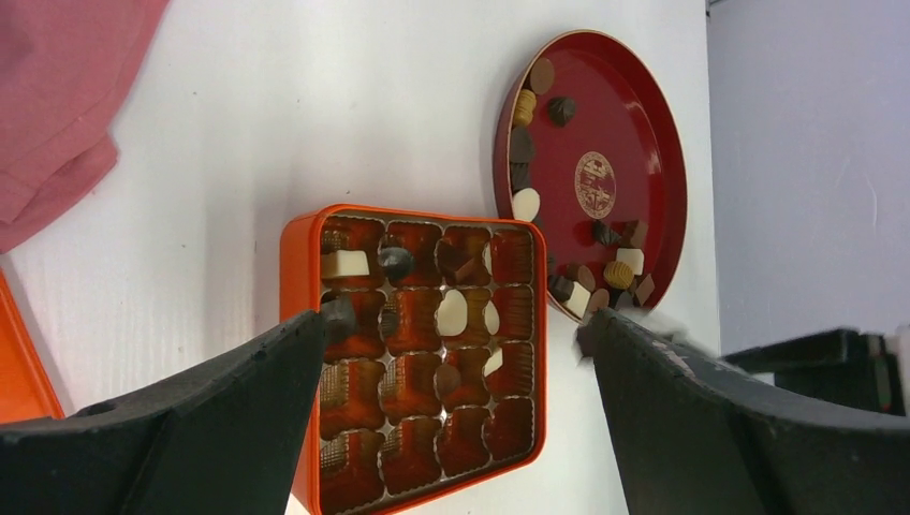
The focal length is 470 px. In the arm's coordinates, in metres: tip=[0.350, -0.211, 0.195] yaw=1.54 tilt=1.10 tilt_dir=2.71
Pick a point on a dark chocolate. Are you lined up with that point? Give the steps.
Dark chocolate: pixel (396, 258)
Spot straight below the gripper: (284, 307)
Offset right in the image: about 0.062 m
Offset up in the image: about 0.033 m
Image right, in the arm's axes = (cos(yaw), sin(yaw)) = (cos(1.54), sin(1.54)) = (0.031, 1.000)
Image up, in the arm's axes = (-sin(yaw), cos(yaw)) = (-1.000, 0.031)
Move = offset right * image right + offset up * image up = 0.062 * (0.031, 1.000) + 0.033 * (-1.000, 0.031) = (-0.031, 0.063) m
Target = tip + move = (0.350, -0.211) + (-0.031, 0.063) = (0.319, -0.148) m
Length of the move = sqrt((-0.031)^2 + 0.063^2) = 0.070 m
Lined up (within 0.02 m)? 0.070 >= 0.02, so no
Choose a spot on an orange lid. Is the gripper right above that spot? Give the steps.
Orange lid: pixel (27, 392)
Spot straight below the gripper: (284, 307)
Offset right in the image: about -0.119 m
Offset up in the image: about -0.037 m
Image right, in the arm's axes = (cos(yaw), sin(yaw)) = (cos(1.54), sin(1.54)) = (0.031, 1.000)
Image up, in the arm's axes = (-sin(yaw), cos(yaw)) = (-1.000, 0.031)
Move = offset right * image right + offset up * image up = -0.119 * (0.031, 1.000) + (-0.037) * (-1.000, 0.031) = (0.033, -0.120) m
Target = tip + move = (0.350, -0.211) + (0.033, -0.120) = (0.383, -0.331) m
Length of the move = sqrt(0.033^2 + (-0.120)^2) = 0.124 m
Lined up (within 0.02 m)? 0.124 >= 0.02, so no
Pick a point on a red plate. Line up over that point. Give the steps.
Red plate: pixel (620, 138)
Spot straight below the gripper: (284, 307)
Offset right in the image: about 0.362 m
Offset up in the image: about 0.181 m
Image right, in the arm's axes = (cos(yaw), sin(yaw)) = (cos(1.54), sin(1.54)) = (0.031, 1.000)
Image up, in the arm's axes = (-sin(yaw), cos(yaw)) = (-1.000, 0.031)
Move = offset right * image right + offset up * image up = 0.362 * (0.031, 1.000) + 0.181 * (-1.000, 0.031) = (-0.170, 0.368) m
Target = tip + move = (0.350, -0.211) + (-0.170, 0.368) = (0.180, 0.157) m
Length of the move = sqrt((-0.170)^2 + 0.368^2) = 0.405 m
Already lined up (within 0.02 m)? 0.405 >= 0.02, so no
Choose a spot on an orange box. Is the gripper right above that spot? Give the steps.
Orange box: pixel (466, 435)
Spot straight below the gripper: (284, 307)
Offset right in the image: about 0.120 m
Offset up in the image: about -0.093 m
Image right, in the arm's axes = (cos(yaw), sin(yaw)) = (cos(1.54), sin(1.54)) = (0.031, 1.000)
Image up, in the arm's axes = (-sin(yaw), cos(yaw)) = (-1.000, 0.031)
Move = offset right * image right + offset up * image up = 0.120 * (0.031, 1.000) + (-0.093) * (-1.000, 0.031) = (0.097, 0.117) m
Target = tip + move = (0.350, -0.211) + (0.097, 0.117) = (0.447, -0.094) m
Length of the move = sqrt(0.097^2 + 0.117^2) = 0.152 m
Lined up (within 0.02 m)? 0.152 >= 0.02, so no
